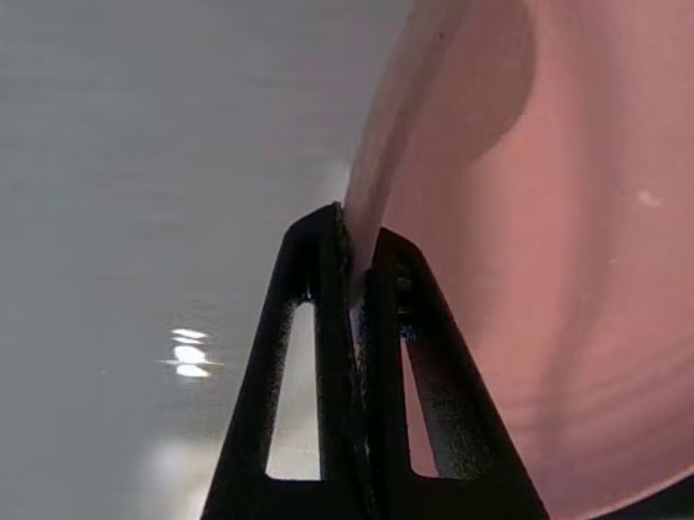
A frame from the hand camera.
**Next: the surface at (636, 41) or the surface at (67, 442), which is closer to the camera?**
the surface at (636, 41)

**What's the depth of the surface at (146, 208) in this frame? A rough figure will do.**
about 22 cm

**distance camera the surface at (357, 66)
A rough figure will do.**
about 23 cm

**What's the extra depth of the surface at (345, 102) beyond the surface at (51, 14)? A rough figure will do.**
about 5 cm

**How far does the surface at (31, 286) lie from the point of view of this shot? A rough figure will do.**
about 22 cm

